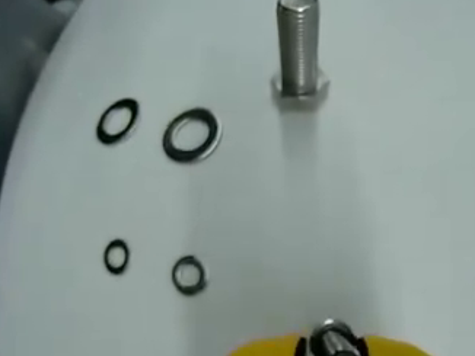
sensor-to-small bolt at pixel (335, 349) distance	11.0 centimetres
lens-to-point (471, 254) distance	11.6 centimetres
proximity winner point (140, 256) vs point (274, 95)	point (140, 256)
distance from camera to point (349, 147)	15.4 centimetres
point (328, 46) or point (442, 176) farther away	point (328, 46)
